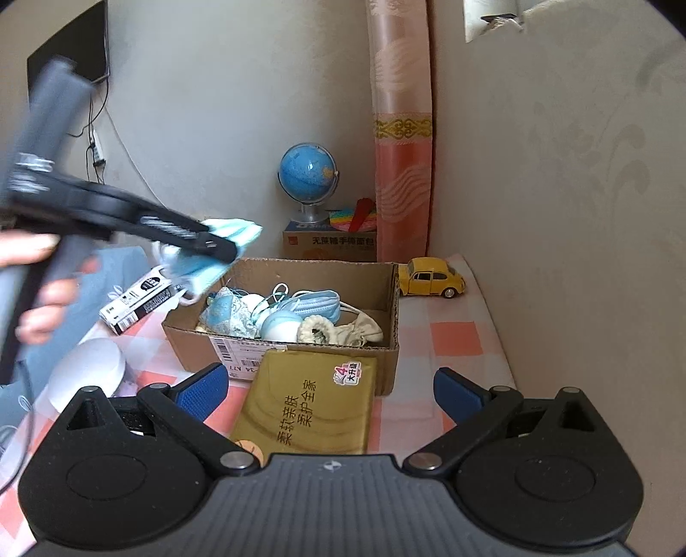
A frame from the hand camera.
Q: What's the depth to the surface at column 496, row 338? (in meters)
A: 0.336 m.
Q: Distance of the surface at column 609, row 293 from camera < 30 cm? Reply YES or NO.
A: YES.
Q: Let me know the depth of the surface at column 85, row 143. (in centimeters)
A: 111.3 cm.
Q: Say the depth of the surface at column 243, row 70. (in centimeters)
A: 95.9 cm.
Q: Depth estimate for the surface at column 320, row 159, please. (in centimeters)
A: 99.1 cm.
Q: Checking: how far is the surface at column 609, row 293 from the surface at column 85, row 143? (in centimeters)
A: 189.1 cm.
